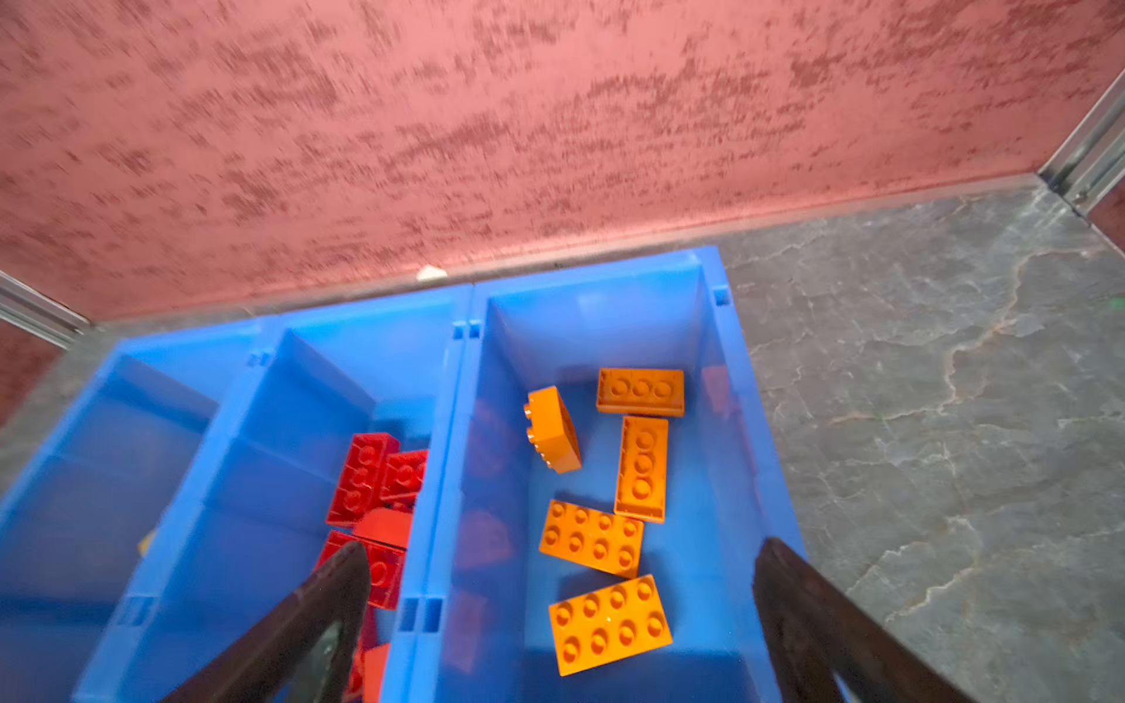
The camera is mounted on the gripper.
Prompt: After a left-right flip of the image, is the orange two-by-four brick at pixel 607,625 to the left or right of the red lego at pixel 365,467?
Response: left

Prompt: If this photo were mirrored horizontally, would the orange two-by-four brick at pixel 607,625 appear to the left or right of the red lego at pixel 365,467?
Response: left

